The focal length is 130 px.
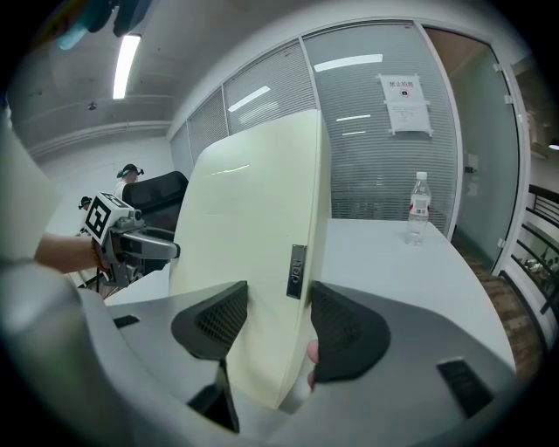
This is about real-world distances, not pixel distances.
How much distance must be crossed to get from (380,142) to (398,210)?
0.470 metres

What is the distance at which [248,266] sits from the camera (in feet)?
0.359

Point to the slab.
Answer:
(254, 228)

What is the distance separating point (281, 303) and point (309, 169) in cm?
11.1

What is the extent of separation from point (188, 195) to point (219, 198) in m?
0.065

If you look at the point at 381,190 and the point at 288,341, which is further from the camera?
the point at 381,190

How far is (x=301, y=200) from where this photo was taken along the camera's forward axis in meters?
0.102

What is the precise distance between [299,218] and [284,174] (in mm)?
41

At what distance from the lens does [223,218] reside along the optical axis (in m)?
0.127

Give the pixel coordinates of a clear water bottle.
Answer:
(420, 207)

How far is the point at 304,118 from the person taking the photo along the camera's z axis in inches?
4.37

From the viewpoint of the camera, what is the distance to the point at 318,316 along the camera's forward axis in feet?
0.274

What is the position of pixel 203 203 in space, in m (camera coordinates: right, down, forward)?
(-0.090, -0.021, 0.142)

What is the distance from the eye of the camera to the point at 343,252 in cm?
34.0

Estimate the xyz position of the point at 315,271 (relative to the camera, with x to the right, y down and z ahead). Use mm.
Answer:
(29, 41, 104)

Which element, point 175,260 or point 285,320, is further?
point 175,260

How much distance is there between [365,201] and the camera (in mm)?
838

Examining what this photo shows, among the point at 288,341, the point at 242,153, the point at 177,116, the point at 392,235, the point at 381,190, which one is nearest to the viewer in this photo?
the point at 288,341

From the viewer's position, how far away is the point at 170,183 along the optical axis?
18.52 inches
